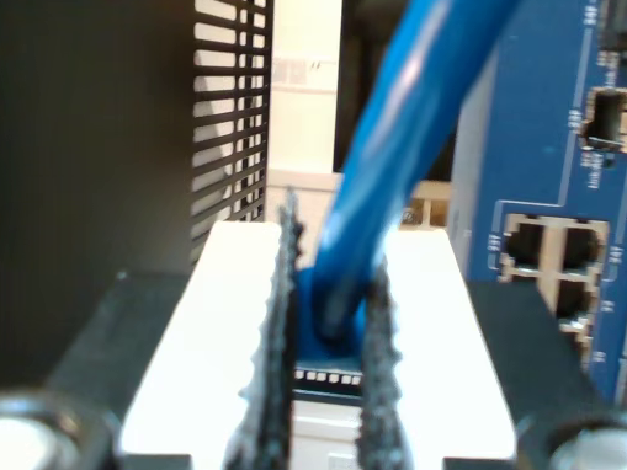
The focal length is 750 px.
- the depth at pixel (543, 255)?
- 19.9 centimeters.
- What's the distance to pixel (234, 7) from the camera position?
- 50.0 centimeters.
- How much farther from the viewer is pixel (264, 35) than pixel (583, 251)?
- 39.8 centimeters.
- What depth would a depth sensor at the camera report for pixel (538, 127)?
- 19.2 centimeters.
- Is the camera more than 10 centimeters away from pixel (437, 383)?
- No.
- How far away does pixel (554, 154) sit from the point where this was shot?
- 19.3 centimeters.
